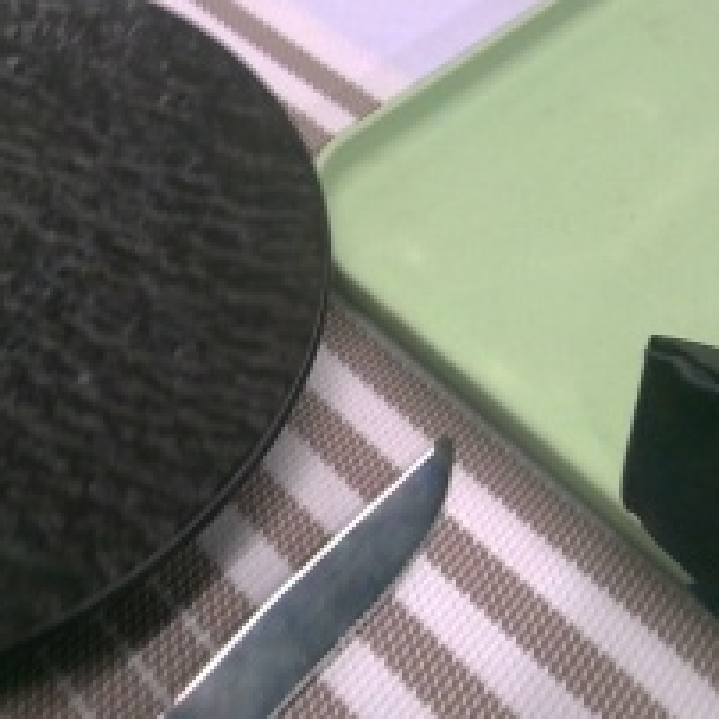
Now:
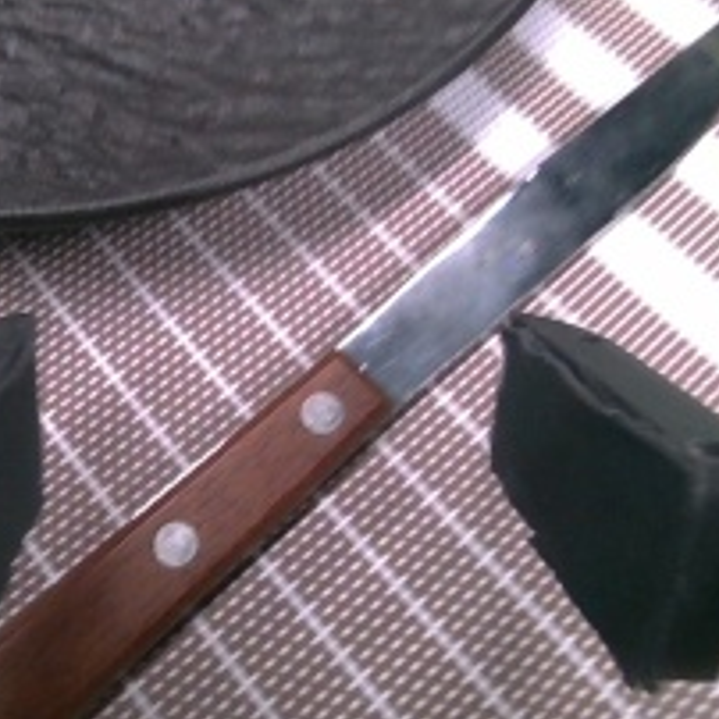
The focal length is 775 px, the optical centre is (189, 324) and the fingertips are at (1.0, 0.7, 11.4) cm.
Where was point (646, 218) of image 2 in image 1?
[366, 641]
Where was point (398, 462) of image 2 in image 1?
out of view
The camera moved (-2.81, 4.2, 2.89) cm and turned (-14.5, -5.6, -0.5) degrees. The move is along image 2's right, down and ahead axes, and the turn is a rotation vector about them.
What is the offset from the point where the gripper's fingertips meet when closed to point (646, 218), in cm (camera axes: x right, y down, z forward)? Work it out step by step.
Same point in image 1: (366, 641)
Lens distortion: small
Without the rotation = (366, 641) rotated by (14.5, 5.6, 0.5) degrees = (431, 436)
Shift in y = 436 - 218 = 218 px
Pixels from centre = 436 - 324 = 112 px
Depth = (focal length * move down - pixels from centre * move ahead) / shift = (775 * 4.2 - 112 * 2.89) / 218 = (3255 - 323.68) / 218 = 2931.32 / 218 = 13.4 cm
Right of the camera = (x - centre x) * depth / focal length = (646 - 189) * 13.4 / 775 = 7.9 cm
Down from the camera = (y - centre y) * depth / focal length = (218 - 324) * 13.4 / 775 = -1.8 cm
From the fingertips = (right, down, depth) - fingertips = (7.9, -1.8, 13.4) - (1.0, 0.7, 11.4) = (6.9, -2.5, 2.0) cm
Between the fingers? no
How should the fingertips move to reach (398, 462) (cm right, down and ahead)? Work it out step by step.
Same point in image 1: out of view, so can't triangulate
Depth by eye ≈ 12.2 cm
Right of the camera = (x - centre x) * depth / focal length = (398 - 189) * 12.2 / 775 = 3.3 cm
Down from the camera = (y - centre y) * depth / focal length = (462 - 324) * 12.2 / 775 = 2.2 cm
From the fingertips = (right, down, depth) - fingertips = (3.3, 2.2, 12.2) - (1.0, 0.7, 11.4) = (2.3, 1.5, 0.8) cm
Between the fingers? maybe
